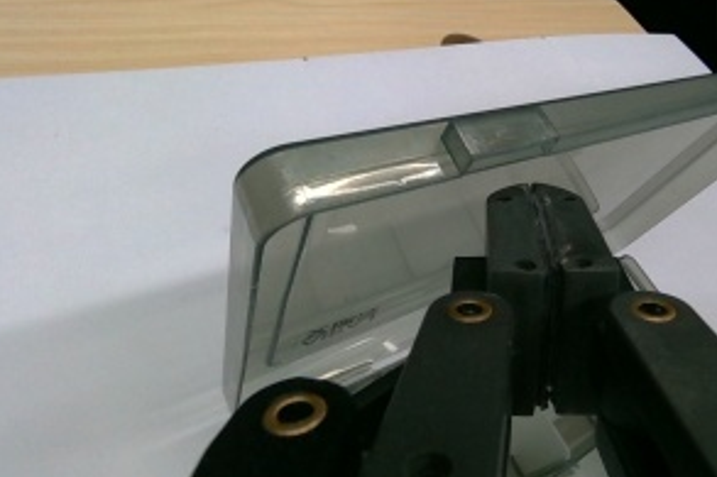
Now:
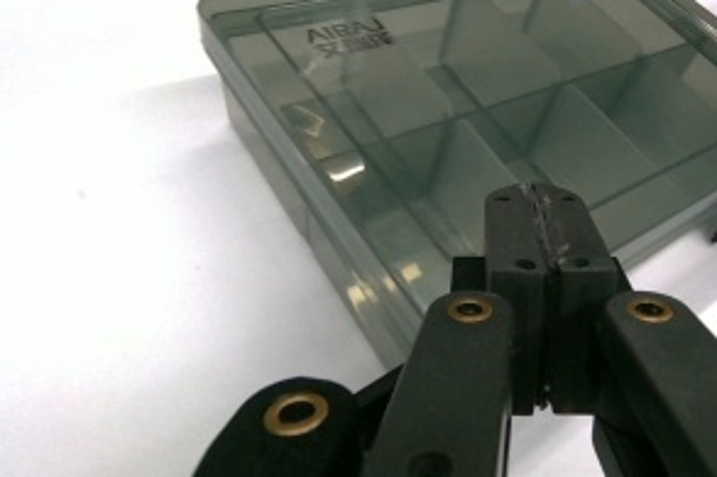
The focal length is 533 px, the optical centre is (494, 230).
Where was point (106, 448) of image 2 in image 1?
out of view
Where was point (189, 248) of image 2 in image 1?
out of view
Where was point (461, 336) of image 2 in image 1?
on the gripper
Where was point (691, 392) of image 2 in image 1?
on the gripper
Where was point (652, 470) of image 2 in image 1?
on the gripper
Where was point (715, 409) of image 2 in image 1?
on the gripper
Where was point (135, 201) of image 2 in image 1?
out of view
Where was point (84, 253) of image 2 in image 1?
out of view
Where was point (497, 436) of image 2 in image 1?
on the gripper
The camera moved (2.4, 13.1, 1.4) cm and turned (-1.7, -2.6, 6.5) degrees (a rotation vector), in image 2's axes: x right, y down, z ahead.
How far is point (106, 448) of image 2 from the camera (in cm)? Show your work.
Same point in image 1: out of view, so can't triangulate
Depth by eye ≈ 12.7 cm
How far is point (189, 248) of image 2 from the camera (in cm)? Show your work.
Same point in image 1: out of view, so can't triangulate
Depth by eye ≈ 16.2 cm
